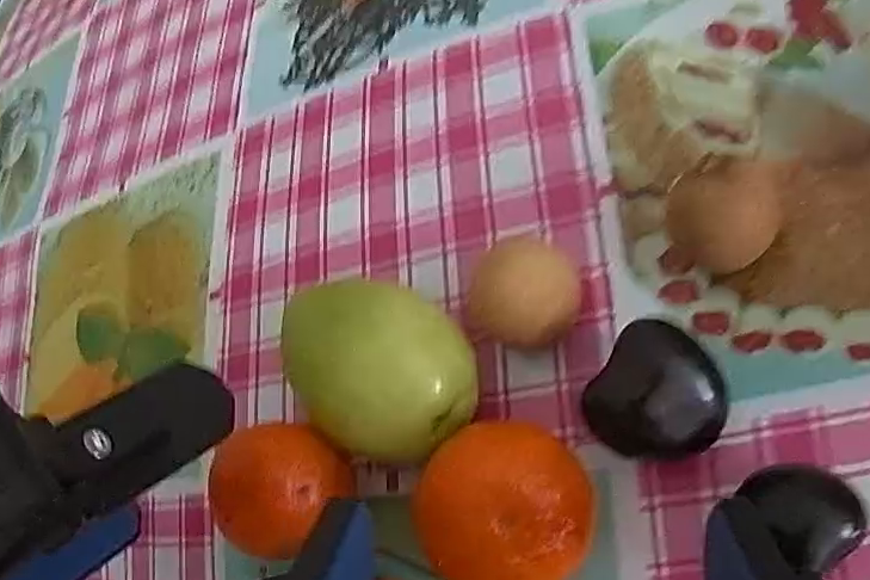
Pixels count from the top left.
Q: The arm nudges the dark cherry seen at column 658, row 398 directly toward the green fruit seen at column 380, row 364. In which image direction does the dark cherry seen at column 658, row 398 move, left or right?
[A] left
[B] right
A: A
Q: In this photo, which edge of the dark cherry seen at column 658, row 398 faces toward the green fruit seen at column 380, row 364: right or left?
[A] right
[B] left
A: B
